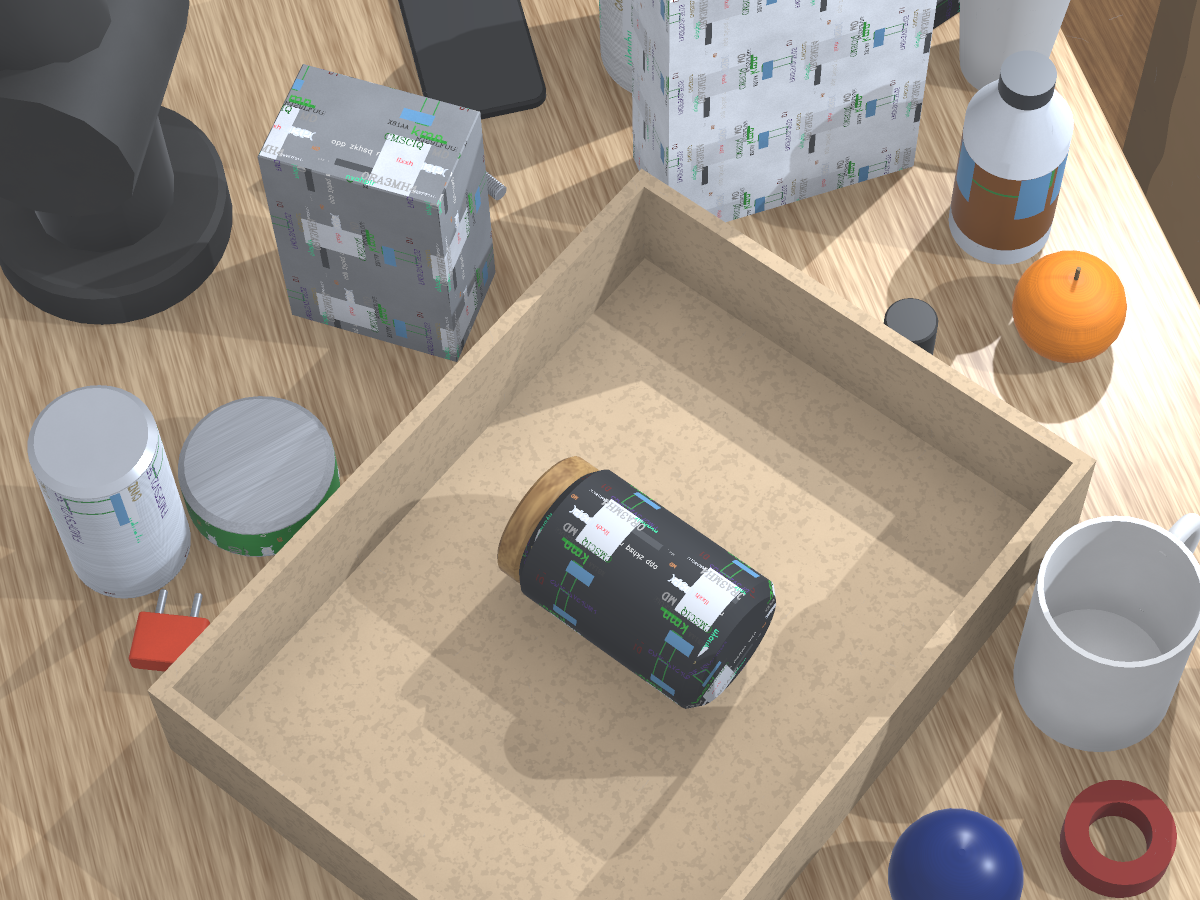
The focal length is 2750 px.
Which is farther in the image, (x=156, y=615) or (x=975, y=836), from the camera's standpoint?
(x=156, y=615)

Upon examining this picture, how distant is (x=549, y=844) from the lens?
4.610 feet

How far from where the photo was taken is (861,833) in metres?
1.408

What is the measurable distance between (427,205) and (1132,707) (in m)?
0.440

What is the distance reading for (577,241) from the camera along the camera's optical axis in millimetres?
1498

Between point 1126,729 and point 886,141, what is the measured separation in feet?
1.237

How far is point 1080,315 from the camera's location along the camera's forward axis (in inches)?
58.88

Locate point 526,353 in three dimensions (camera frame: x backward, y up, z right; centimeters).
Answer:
(-151.1, 5.3, -4.0)

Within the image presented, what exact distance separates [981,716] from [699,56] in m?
0.376

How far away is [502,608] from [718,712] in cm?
13.0

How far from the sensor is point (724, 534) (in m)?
1.490

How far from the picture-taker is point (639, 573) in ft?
4.568

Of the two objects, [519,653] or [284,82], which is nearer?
[519,653]

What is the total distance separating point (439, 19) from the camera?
5.437ft

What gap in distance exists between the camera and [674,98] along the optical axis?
146.9cm

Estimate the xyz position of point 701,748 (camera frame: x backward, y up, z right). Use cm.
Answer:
(-142.9, -15.5, 5.3)

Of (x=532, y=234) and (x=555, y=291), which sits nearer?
(x=555, y=291)
